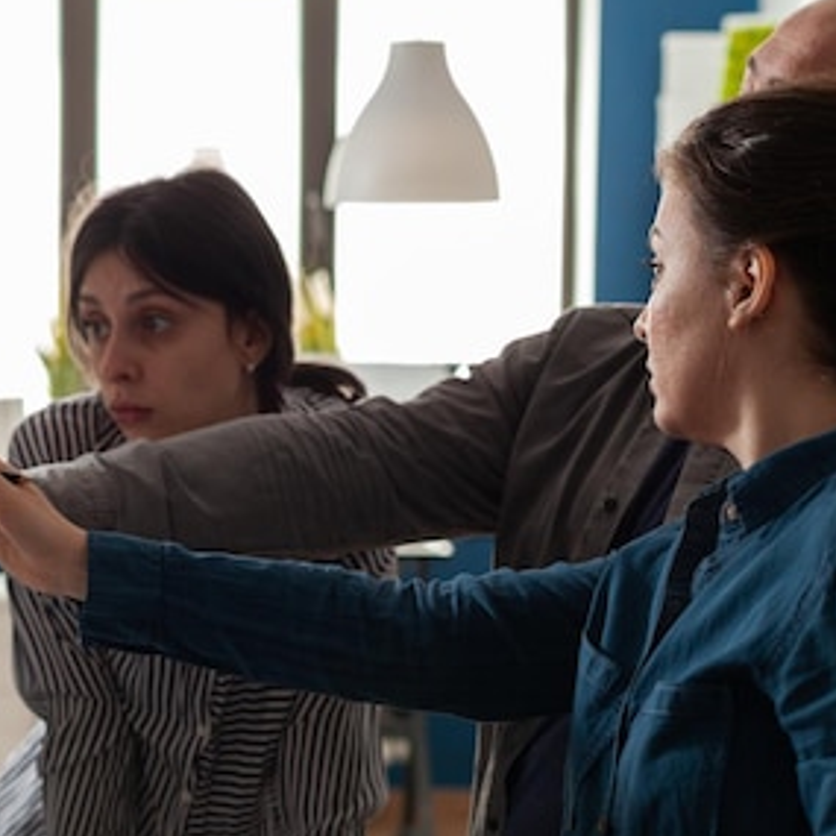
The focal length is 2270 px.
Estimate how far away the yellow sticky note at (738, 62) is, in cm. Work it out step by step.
Endpoints: (762, 19), (720, 98)
Real size ≈ 20.9 cm
Apparent size = √((762 − 720)² + (98 − 19)²) = 89 px
Depth = focal length × real size / apparent size = 2270 × 20.9 / 89 = 533.1 cm
